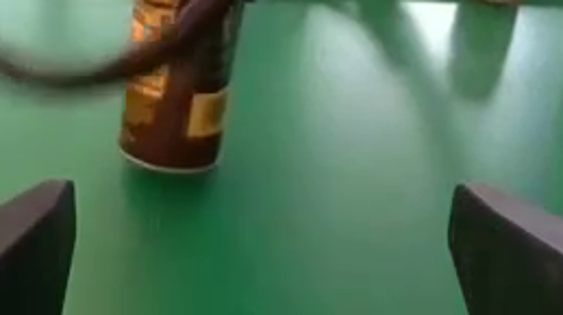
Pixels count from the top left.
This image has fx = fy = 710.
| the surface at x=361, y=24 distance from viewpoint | 18.2 inches. |
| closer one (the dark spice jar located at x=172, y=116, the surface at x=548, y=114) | The dark spice jar located at x=172, y=116. |
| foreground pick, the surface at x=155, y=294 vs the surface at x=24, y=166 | The surface at x=155, y=294. |
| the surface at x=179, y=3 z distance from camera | 10.7 inches. |
